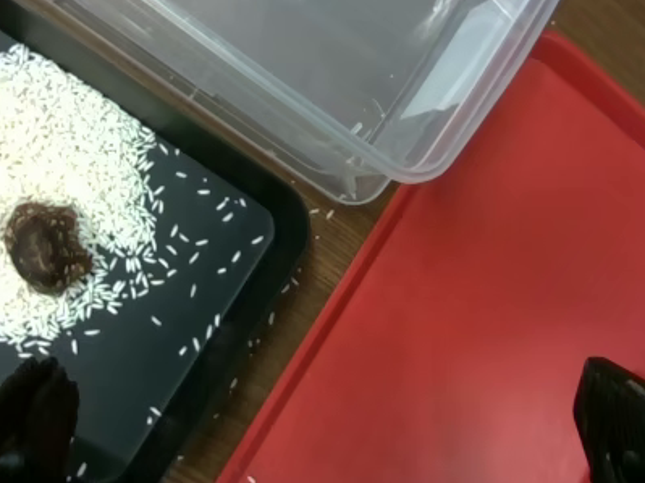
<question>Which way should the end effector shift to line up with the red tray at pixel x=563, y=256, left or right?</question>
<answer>right</answer>
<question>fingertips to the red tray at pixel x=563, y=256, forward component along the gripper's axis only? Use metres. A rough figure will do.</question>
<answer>0.22 meters</answer>
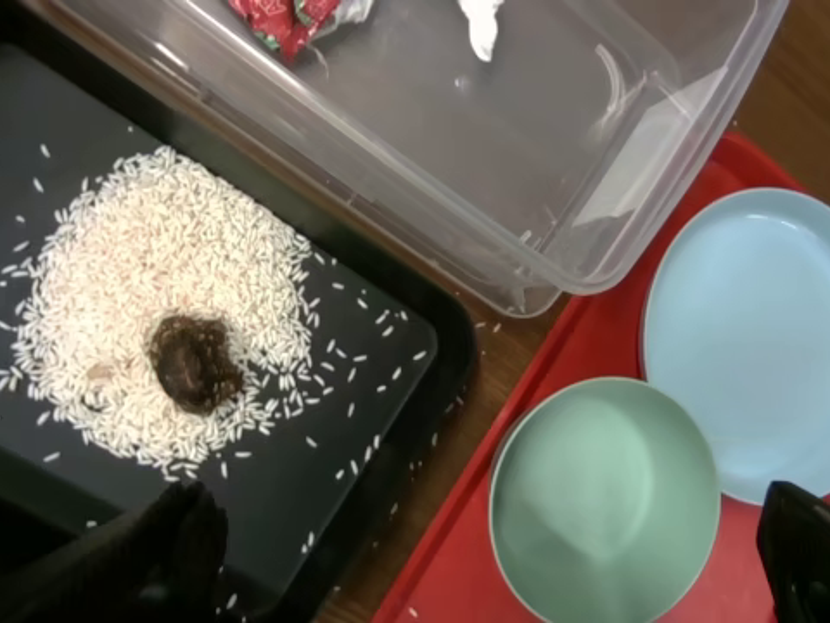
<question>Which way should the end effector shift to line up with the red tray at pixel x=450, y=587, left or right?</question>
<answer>left</answer>
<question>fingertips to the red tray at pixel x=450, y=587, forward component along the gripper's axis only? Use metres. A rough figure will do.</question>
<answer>0.12 meters</answer>
